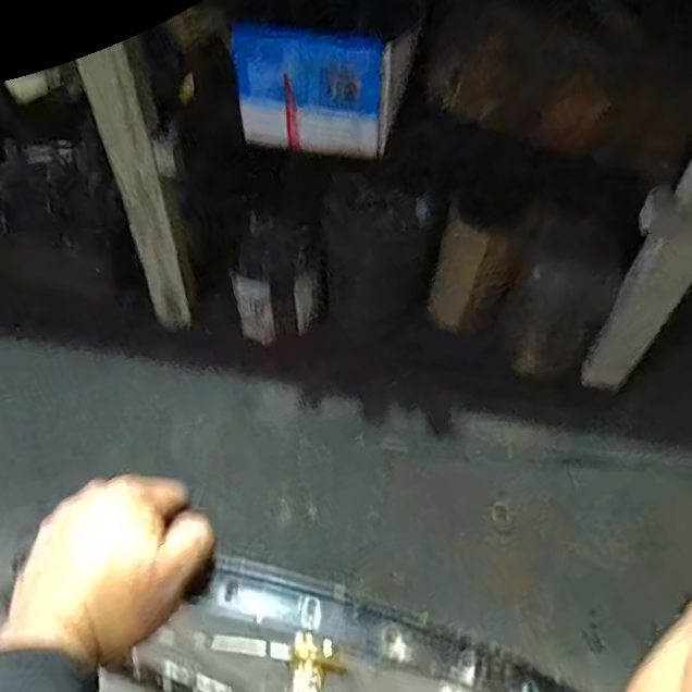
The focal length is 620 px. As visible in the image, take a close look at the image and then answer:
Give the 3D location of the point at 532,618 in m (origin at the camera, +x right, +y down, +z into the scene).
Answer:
(0.268, 0.392, 0.889)

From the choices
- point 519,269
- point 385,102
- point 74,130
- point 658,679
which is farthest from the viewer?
point 74,130

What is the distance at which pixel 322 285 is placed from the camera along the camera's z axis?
1005 mm

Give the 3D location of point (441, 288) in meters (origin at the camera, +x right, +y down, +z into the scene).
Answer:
(0.153, -0.092, 0.996)

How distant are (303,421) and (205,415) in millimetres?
166

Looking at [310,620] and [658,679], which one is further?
[658,679]

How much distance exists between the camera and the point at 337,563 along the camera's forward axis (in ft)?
3.061

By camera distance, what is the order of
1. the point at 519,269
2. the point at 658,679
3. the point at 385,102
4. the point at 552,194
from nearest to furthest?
the point at 658,679 < the point at 385,102 < the point at 552,194 < the point at 519,269

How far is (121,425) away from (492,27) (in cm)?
81.5

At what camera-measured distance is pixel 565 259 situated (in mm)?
895

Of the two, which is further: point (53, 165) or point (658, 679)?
point (53, 165)

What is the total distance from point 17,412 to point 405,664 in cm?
92.9

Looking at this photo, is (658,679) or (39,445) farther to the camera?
(39,445)

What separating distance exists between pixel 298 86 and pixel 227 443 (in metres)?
0.568

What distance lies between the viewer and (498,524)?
97.0 centimetres

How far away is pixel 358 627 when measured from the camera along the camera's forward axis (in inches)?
13.94

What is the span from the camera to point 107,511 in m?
0.363

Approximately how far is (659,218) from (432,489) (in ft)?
1.717

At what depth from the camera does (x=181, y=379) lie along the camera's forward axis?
107.3 cm

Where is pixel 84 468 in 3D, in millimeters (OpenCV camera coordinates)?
(-424, 199, 1003)

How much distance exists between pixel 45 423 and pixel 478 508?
2.416 ft

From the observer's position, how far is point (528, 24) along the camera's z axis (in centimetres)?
71.8

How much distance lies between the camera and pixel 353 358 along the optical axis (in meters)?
1.055
